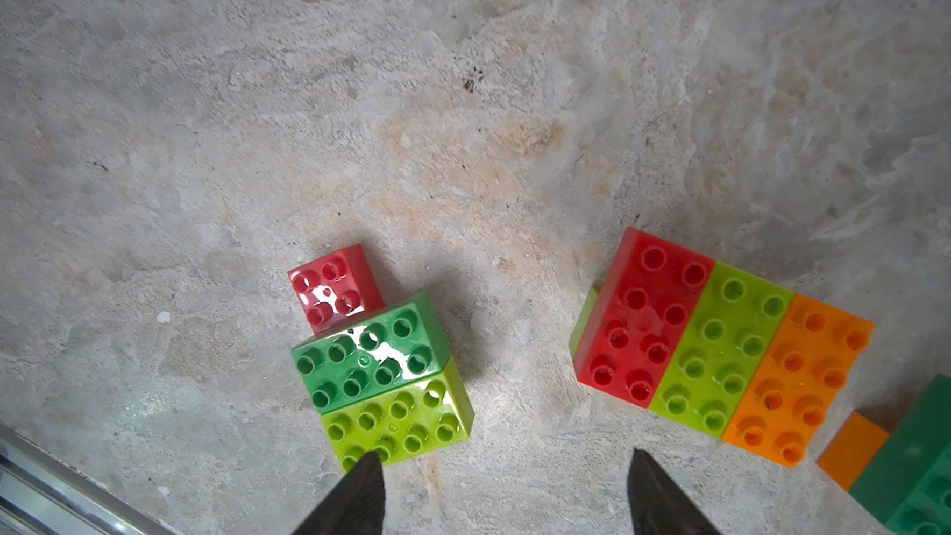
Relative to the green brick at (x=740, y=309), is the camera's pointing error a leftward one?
yes

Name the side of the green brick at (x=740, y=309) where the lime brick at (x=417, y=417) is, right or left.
left

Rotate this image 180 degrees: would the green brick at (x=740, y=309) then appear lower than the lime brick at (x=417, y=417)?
yes

